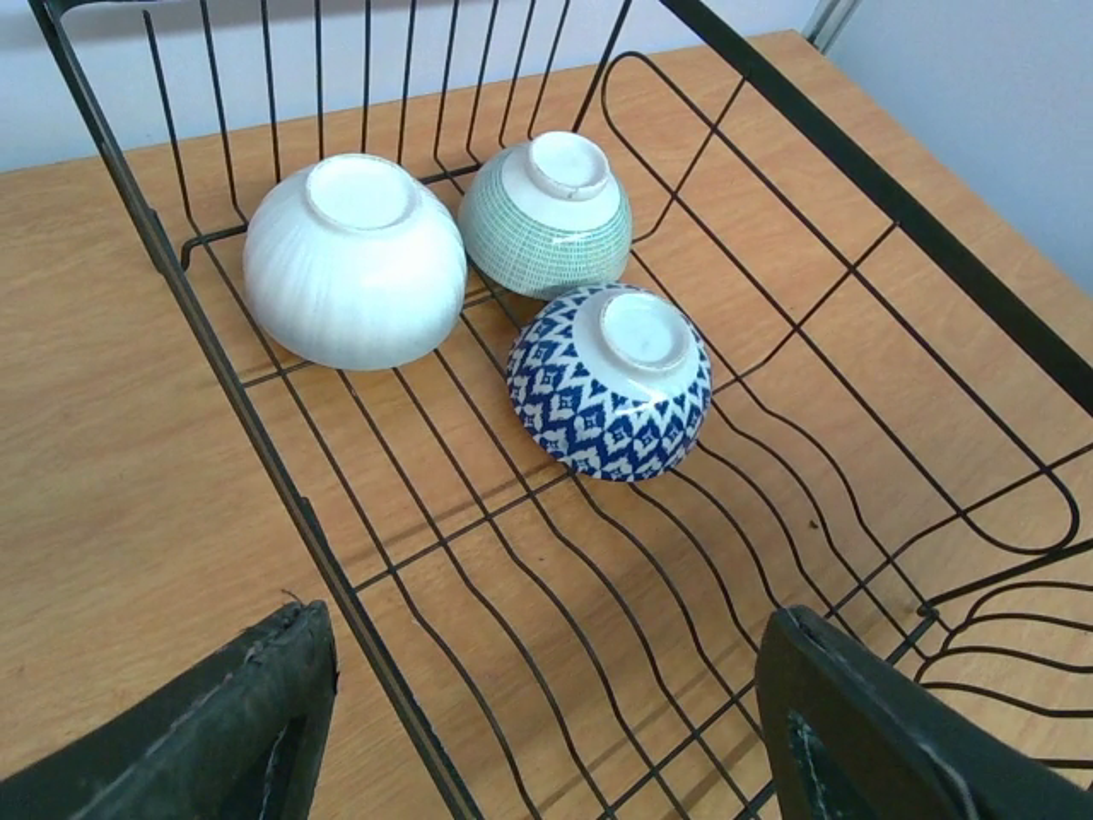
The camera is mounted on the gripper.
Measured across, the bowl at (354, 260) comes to 0.11 m.
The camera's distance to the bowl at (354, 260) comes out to 0.31 m.
